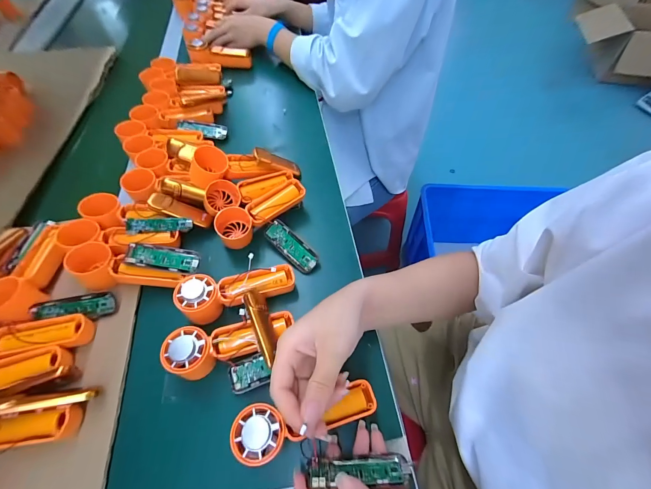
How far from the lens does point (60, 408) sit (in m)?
0.268

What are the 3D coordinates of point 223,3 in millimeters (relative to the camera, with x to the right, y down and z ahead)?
(-264, -623, 761)

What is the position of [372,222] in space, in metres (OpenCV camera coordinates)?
(0.158, -0.072, 0.982)

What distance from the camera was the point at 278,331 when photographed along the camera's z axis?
311mm

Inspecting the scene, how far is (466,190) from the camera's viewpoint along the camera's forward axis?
0.952 m

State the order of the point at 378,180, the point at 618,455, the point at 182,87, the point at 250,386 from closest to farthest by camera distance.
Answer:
the point at 618,455 < the point at 250,386 < the point at 182,87 < the point at 378,180

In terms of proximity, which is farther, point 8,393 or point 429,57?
point 429,57

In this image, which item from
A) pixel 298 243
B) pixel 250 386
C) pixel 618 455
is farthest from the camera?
pixel 298 243

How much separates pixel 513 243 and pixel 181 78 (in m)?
0.611

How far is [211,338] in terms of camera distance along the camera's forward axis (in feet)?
0.992

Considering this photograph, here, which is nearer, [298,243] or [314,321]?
[314,321]

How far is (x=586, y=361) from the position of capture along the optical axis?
0.200 m

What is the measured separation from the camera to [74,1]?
1.119 m

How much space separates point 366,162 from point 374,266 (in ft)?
1.554

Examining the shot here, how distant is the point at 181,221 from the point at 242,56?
17.49 inches

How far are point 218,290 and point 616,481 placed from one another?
0.343 m

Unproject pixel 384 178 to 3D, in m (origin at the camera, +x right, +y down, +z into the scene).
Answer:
(0.147, -0.164, 0.737)

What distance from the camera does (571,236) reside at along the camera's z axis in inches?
8.42

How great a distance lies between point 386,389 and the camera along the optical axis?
0.308m

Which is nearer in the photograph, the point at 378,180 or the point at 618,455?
the point at 618,455

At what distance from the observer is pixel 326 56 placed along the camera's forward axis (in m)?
0.530

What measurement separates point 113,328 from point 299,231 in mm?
252

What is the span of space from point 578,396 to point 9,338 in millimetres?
508
